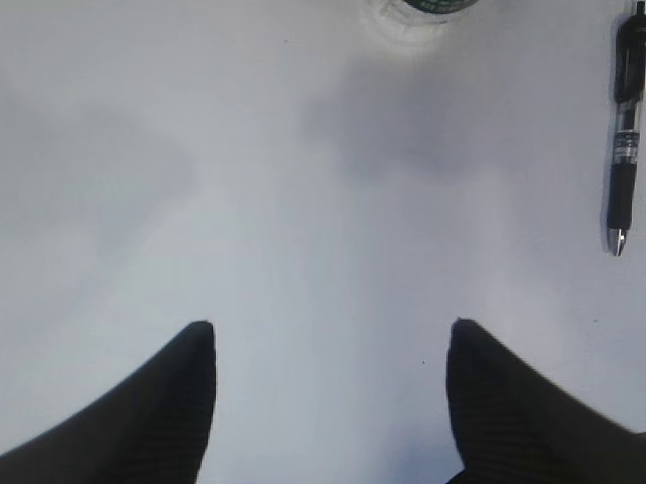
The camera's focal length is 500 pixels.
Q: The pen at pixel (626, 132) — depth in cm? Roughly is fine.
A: ~29 centimeters
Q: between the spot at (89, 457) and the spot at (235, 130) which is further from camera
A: the spot at (235, 130)
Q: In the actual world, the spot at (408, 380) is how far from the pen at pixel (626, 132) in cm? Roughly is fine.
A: ~19 centimeters
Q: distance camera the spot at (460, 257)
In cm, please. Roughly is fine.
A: ~29 centimeters
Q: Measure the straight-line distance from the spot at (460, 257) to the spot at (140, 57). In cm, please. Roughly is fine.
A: ~21 centimeters
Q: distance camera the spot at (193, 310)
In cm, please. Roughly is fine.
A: ~28 centimeters
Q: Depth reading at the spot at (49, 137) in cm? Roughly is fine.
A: ~26 centimeters
